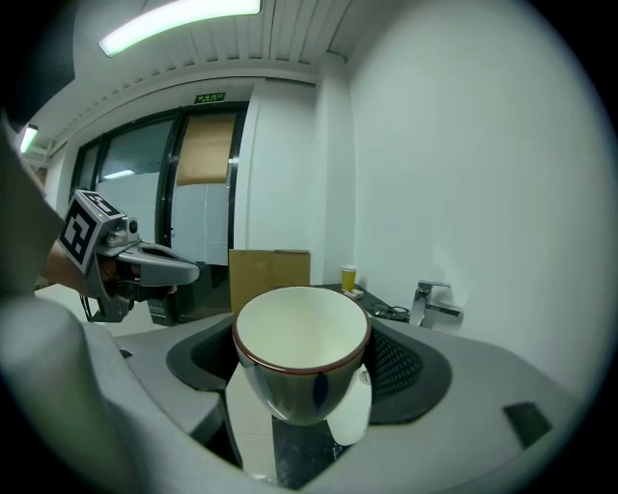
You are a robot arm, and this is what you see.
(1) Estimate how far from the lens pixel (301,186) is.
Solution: about 114.7cm
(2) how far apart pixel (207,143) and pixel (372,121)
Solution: about 159.9cm
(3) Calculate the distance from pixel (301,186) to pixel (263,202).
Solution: about 33.8cm
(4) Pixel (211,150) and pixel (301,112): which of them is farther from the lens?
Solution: pixel (211,150)
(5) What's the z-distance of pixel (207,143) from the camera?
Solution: about 120.9cm
